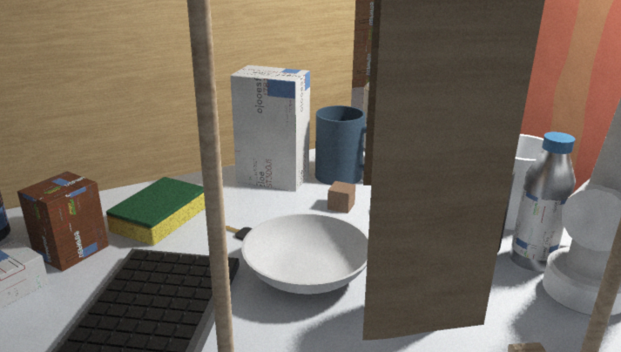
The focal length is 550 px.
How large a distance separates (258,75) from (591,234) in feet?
1.490

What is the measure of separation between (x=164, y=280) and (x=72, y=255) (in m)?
0.127

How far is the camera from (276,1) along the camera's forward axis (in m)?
1.079

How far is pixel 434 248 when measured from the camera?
13.44 inches

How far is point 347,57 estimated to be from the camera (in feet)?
3.954

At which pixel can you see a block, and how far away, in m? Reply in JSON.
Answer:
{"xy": [341, 197], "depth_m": 0.741}

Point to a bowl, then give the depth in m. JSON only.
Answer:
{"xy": [306, 252], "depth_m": 0.654}

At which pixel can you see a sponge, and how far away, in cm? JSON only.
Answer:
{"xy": [156, 210], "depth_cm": 68.7}

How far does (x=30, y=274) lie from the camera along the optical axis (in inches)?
22.73

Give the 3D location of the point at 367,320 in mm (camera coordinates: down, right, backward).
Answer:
(93, 37, -354)

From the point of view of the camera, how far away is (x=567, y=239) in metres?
0.695

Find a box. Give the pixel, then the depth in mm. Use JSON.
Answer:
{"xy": [271, 126], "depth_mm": 773}

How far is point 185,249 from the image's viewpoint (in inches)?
26.13

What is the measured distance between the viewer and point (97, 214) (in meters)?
0.641

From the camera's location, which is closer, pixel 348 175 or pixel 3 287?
pixel 3 287

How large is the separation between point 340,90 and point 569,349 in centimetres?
81.4

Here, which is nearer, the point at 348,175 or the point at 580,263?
the point at 580,263

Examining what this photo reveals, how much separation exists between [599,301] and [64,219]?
52.4 centimetres

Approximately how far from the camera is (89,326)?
51.3cm

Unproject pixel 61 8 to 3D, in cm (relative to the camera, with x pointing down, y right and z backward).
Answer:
(-27.7, -41.2, -90.8)
